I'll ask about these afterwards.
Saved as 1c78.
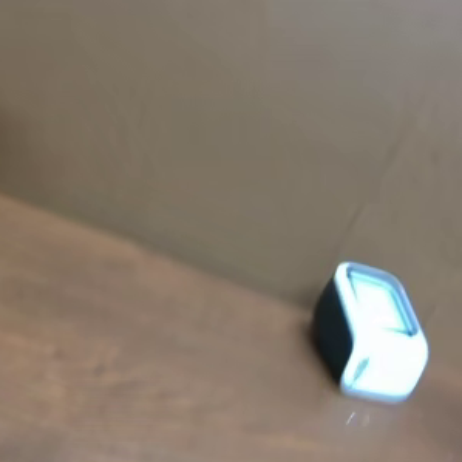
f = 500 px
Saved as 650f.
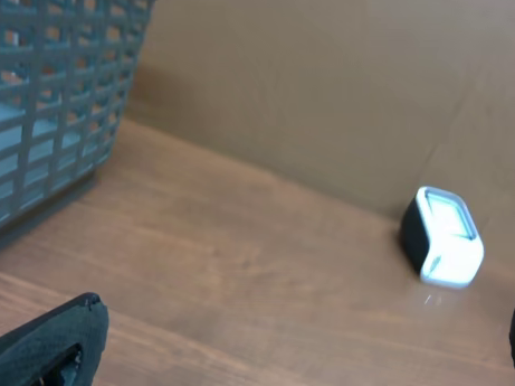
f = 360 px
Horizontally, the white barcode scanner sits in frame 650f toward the right.
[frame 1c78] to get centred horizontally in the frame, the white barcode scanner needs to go left.
